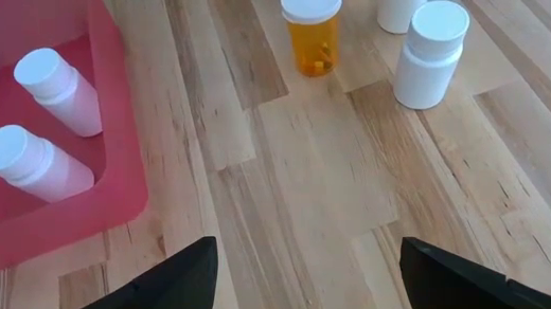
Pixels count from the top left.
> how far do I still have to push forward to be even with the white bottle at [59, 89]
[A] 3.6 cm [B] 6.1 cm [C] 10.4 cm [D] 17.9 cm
[D]
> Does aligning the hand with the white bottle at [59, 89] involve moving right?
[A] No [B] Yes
[A]
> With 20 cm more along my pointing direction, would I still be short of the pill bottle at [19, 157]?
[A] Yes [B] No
[B]
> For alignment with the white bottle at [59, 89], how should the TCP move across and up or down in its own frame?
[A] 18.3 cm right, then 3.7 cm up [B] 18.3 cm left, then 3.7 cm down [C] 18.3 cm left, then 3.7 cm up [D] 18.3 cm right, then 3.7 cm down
[C]
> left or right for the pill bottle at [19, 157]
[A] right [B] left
[B]
